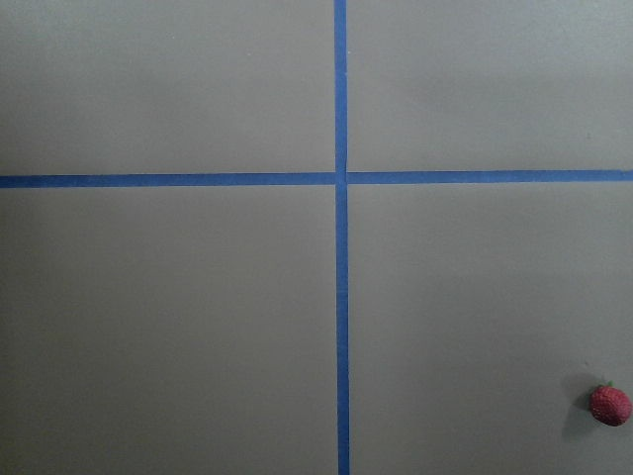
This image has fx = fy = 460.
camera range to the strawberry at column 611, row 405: 36.3 centimeters
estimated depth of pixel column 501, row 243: 37.9 centimeters
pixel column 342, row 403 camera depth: 38.2 centimeters
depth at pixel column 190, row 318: 37.6 centimeters
